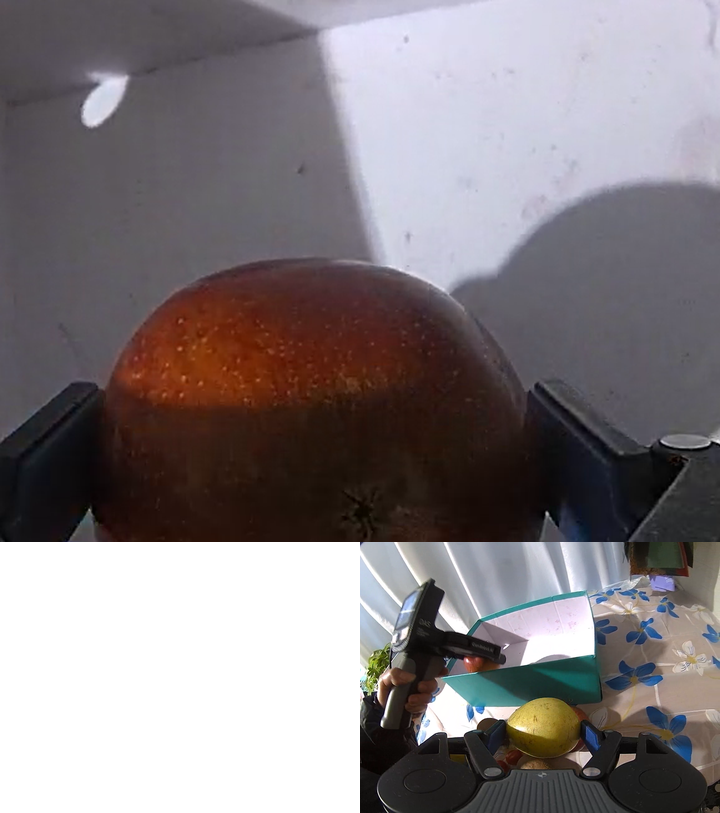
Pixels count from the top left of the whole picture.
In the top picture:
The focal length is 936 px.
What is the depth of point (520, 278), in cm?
24.6
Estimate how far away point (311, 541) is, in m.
0.106
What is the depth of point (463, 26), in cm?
28.8
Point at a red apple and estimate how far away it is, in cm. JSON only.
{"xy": [317, 459], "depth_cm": 10.9}
